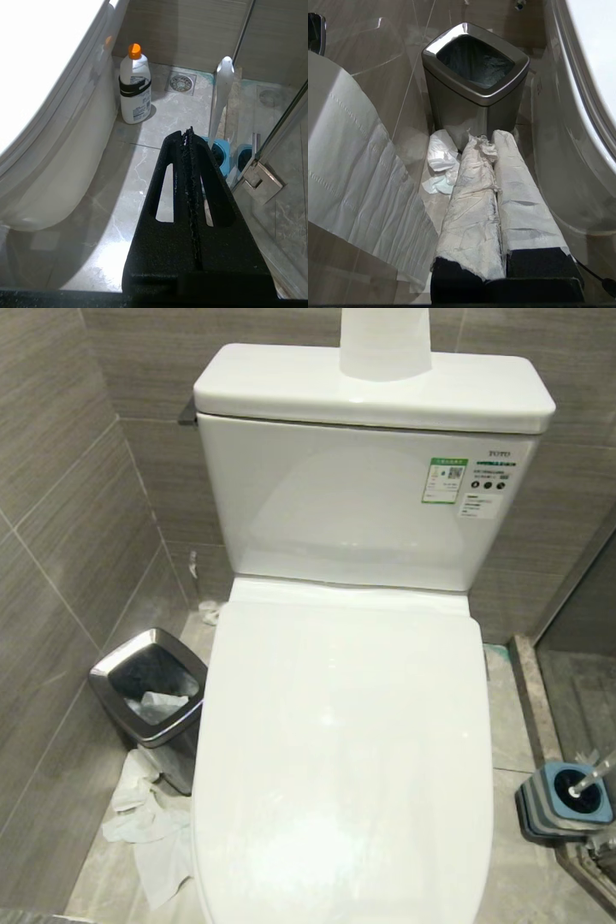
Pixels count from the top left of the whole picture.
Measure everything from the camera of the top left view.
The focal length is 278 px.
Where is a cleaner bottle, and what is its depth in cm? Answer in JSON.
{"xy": [135, 88], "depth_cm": 71.3}
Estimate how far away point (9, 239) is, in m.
0.67
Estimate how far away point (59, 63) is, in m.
0.39
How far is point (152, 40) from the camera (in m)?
0.90
